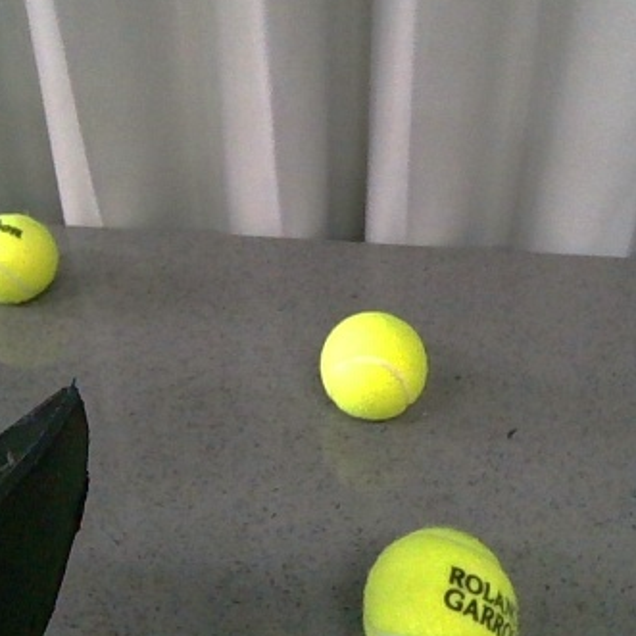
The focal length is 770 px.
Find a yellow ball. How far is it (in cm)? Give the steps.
Location: (439, 592)
Endpoints: (364, 610), (517, 610)
Apparent size = 517 − 364 = 153 px
Actual size ≈ 6.7 cm
Depth = focal length × actual size ÷ apparent size = 770 × 6.7 ÷ 153 = 33.7 cm
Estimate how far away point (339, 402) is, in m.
0.485
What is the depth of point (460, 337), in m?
0.579
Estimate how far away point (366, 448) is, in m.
0.475
